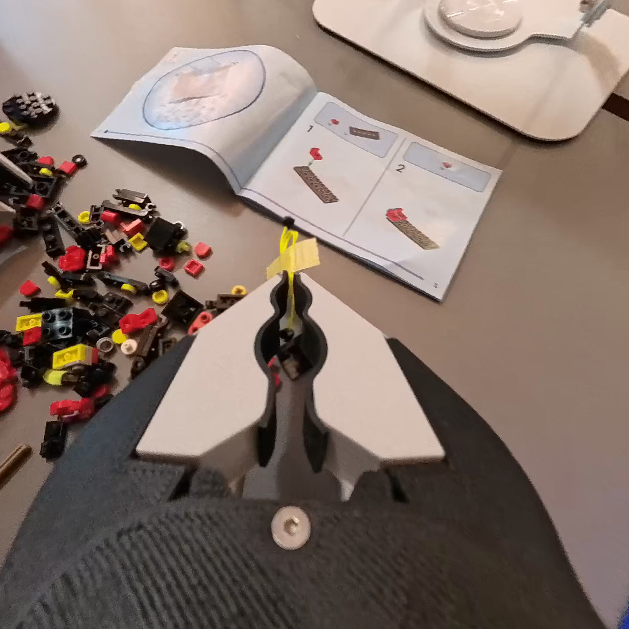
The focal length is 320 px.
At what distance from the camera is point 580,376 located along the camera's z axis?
17.5 centimetres

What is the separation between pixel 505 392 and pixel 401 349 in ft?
0.353

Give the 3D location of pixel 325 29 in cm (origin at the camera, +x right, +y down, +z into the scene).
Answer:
(0.7, -22.7, 25.1)

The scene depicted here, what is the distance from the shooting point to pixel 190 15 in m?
0.251

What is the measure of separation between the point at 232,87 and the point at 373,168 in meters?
0.101

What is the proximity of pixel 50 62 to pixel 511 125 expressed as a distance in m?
0.337

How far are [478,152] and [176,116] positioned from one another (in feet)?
0.643

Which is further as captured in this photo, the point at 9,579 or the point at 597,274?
the point at 597,274

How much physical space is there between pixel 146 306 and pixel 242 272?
0.055 metres

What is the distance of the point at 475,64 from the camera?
242 millimetres

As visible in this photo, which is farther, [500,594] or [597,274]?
[597,274]

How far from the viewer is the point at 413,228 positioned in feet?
0.640

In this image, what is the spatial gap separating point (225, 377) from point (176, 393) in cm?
1.2

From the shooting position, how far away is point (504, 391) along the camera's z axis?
17.0 centimetres

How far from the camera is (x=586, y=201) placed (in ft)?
0.695

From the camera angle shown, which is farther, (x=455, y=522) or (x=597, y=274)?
(x=597, y=274)

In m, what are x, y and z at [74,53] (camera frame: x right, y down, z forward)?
(-0.186, -0.201, 0.230)

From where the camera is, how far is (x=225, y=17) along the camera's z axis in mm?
252

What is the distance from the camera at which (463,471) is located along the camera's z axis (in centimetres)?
6.5

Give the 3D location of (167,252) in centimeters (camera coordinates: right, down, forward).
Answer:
(-8.7, -3.7, 18.2)

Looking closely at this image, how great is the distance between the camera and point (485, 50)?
24.2cm
